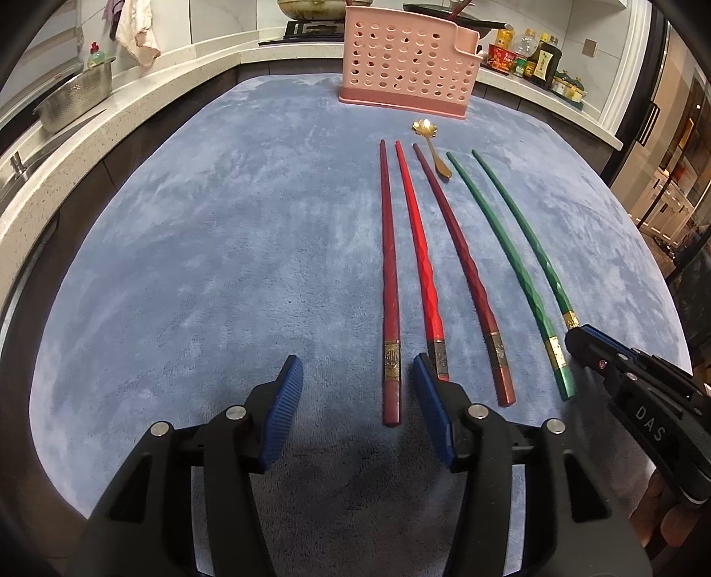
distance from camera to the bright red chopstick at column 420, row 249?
0.164 m

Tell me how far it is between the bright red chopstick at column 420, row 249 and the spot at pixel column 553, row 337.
0.103 m

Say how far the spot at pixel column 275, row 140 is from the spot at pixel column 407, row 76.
0.198 m

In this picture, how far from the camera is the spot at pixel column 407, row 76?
0.272 m

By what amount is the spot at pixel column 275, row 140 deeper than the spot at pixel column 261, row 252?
0.080 m

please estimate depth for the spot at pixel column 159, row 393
0.105 m

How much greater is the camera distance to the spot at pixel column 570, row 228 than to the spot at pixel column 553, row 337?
0.071 m

